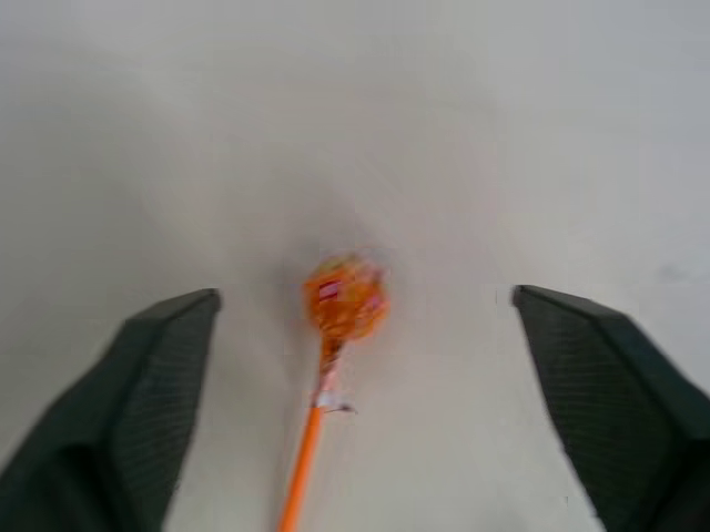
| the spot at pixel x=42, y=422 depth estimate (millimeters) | 58 |
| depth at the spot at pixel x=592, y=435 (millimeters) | 72 |
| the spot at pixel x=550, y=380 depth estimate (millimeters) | 87 |
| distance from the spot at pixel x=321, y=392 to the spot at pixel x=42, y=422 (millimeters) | 77 |
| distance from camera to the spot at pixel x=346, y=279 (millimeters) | 130 |
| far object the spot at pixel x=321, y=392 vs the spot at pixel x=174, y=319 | spot at pixel x=321, y=392 |
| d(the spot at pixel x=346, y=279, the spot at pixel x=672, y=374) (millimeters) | 83 |
